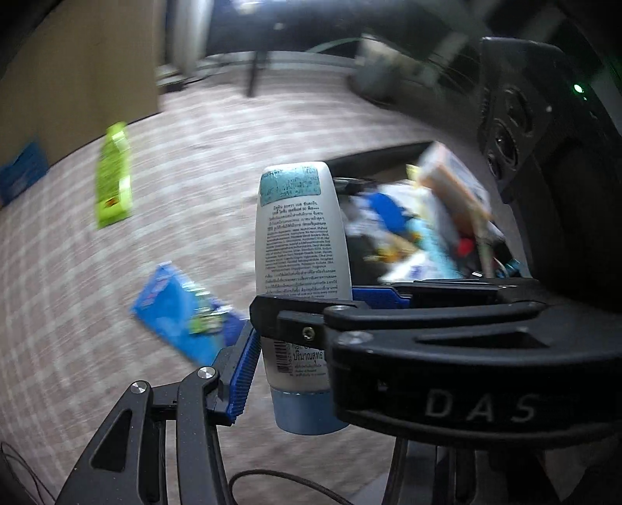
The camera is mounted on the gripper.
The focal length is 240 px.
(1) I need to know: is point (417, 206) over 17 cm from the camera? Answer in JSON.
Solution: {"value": true}
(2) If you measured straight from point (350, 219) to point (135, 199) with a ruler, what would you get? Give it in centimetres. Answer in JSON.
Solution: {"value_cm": 21.1}
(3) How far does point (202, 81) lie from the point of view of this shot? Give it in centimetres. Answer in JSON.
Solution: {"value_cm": 27.7}
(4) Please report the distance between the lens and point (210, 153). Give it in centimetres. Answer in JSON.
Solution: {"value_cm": 22.9}
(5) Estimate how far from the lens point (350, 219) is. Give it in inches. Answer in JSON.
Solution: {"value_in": 8.3}
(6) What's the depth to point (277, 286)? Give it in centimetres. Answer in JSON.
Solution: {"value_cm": 10.7}
